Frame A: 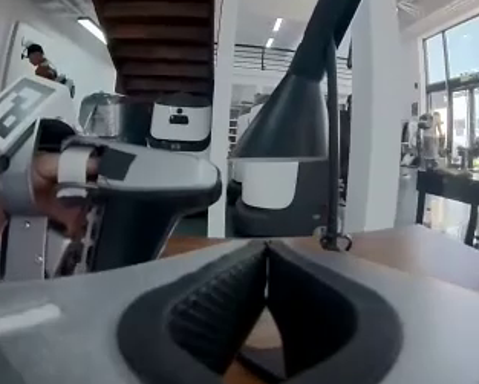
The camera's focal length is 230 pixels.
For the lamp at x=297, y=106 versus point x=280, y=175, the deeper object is point x=280, y=175.
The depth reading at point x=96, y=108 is 2.0 meters.
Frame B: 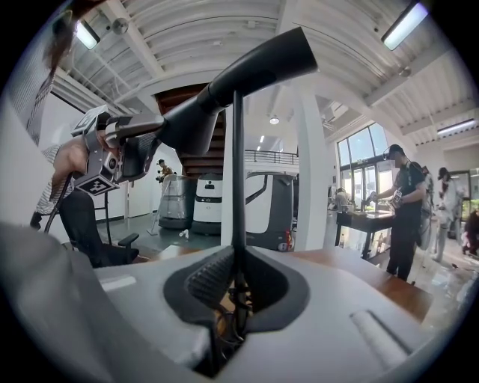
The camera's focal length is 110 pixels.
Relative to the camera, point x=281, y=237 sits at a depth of 1.4 meters.
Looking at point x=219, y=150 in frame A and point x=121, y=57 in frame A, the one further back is point x=121, y=57 in frame A.
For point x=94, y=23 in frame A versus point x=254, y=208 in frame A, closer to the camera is point x=254, y=208 in frame A.
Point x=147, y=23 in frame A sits 2.1 meters from the camera.
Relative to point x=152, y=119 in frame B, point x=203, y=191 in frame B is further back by 1.8 meters.
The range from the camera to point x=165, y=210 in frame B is 2.1 meters.
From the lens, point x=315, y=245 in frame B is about 0.9 meters away.
